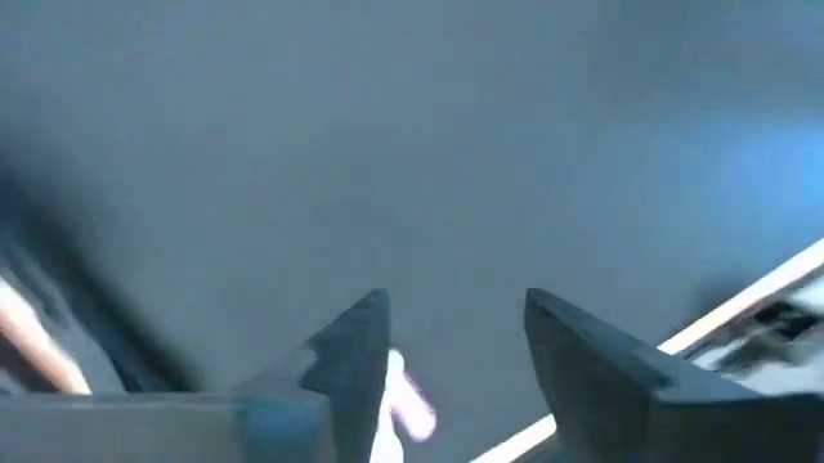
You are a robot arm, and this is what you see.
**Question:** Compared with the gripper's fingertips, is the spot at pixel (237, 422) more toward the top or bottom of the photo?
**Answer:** The spot at pixel (237, 422) is nearer the bottom of the photo than the gripper's fingertips.

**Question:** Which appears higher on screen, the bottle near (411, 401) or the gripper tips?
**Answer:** The gripper tips are higher in the photo.

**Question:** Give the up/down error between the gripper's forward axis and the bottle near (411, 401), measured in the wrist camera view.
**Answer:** Jog 173 mm down.

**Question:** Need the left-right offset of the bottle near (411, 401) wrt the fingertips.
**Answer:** Best guess: 14 mm to the left.

